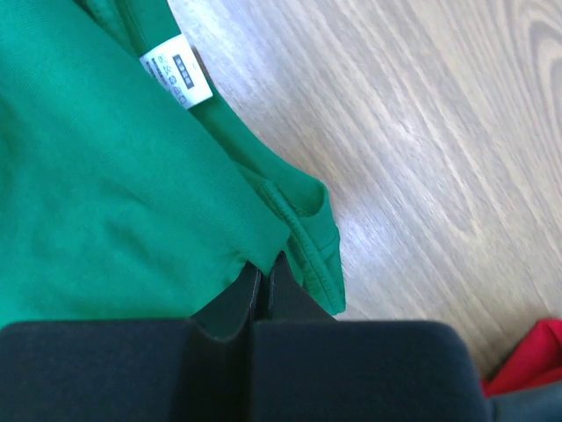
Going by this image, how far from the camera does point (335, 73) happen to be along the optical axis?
0.549 feet

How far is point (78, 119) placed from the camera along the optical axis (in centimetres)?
13.1

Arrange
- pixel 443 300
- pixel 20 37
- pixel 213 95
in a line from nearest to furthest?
pixel 20 37, pixel 213 95, pixel 443 300

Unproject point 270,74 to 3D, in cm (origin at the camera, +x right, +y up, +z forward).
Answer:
(-0.7, 6.8, 16.8)

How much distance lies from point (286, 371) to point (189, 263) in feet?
0.47

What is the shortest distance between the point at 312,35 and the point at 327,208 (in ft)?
0.27

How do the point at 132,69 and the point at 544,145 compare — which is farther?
the point at 544,145

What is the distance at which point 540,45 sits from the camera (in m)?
0.16

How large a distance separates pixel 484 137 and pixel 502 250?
0.06 m

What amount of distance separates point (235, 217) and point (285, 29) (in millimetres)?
95

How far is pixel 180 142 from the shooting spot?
13.3 centimetres

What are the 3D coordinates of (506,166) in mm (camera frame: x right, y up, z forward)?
(115, 24, 176)

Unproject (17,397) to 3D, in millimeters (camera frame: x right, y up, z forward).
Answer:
(-24, -16, 30)

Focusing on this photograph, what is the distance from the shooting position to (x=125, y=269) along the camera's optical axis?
17.0 cm

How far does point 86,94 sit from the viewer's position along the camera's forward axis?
125 millimetres

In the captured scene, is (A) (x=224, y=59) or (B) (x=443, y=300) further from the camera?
(B) (x=443, y=300)

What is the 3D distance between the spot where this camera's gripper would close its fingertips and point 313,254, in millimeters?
24

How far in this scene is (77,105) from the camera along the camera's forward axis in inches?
5.01

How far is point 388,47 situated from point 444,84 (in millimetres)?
33

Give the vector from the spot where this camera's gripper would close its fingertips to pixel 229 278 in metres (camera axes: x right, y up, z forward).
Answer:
(-0.020, -0.012, 0.018)

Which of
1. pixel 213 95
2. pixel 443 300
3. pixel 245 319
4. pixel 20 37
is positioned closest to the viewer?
pixel 245 319

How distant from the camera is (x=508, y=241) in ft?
0.61

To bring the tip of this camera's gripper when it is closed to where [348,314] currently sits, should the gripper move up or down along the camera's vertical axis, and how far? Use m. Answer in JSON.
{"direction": "down", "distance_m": 0.038}

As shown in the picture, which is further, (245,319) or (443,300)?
(443,300)

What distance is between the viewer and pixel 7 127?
15.8 centimetres

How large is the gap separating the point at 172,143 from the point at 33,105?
0.220 ft

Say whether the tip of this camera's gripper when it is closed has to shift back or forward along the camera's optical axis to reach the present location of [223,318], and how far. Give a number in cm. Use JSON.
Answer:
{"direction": "back", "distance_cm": 7.0}
